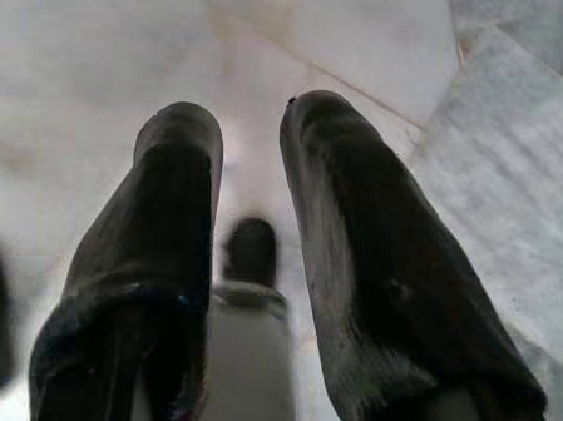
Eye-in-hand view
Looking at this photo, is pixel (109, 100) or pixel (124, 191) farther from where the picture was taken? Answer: pixel (109, 100)
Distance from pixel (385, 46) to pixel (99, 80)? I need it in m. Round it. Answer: about 0.37 meters
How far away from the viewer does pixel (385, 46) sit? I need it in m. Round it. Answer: about 0.65 meters
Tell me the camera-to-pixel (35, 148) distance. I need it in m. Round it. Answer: about 0.63 meters
